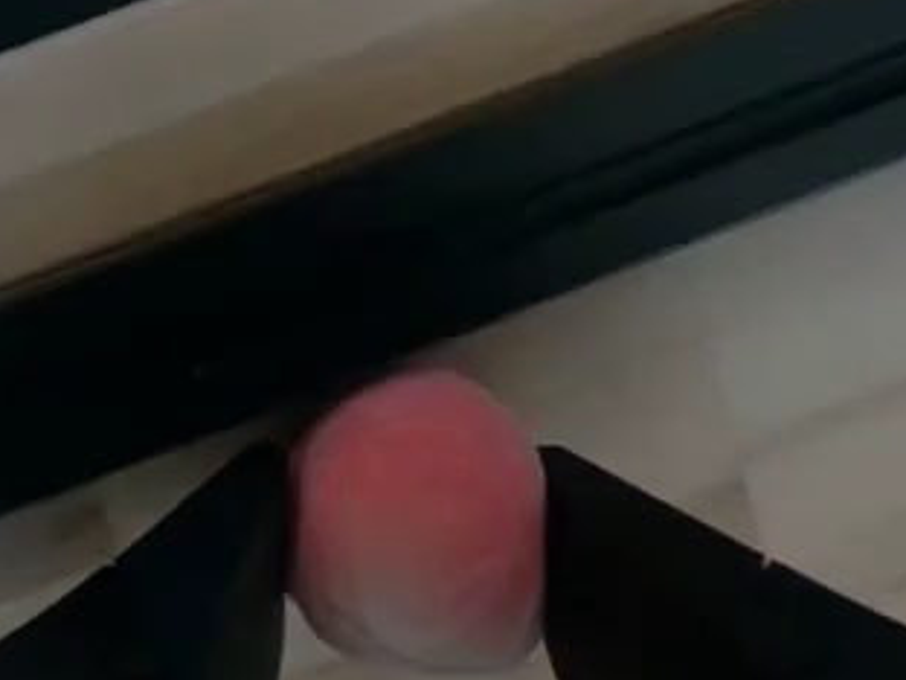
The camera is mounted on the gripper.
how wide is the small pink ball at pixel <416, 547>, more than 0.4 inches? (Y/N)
Y

